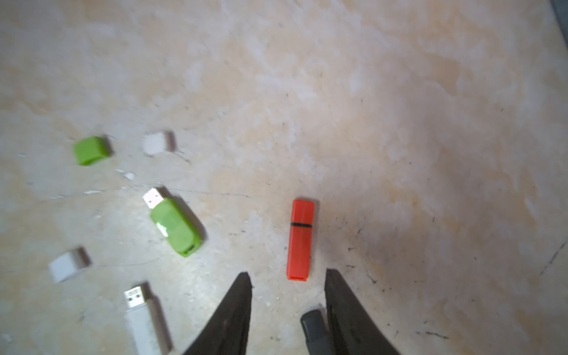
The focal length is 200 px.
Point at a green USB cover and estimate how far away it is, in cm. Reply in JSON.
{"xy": [174, 226], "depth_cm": 15.1}
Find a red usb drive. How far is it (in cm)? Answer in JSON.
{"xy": [302, 207], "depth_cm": 15.7}
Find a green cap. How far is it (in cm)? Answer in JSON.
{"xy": [89, 149], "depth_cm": 15.5}
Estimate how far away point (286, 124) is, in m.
0.17
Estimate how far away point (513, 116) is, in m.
0.17
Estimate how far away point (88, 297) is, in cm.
15.4
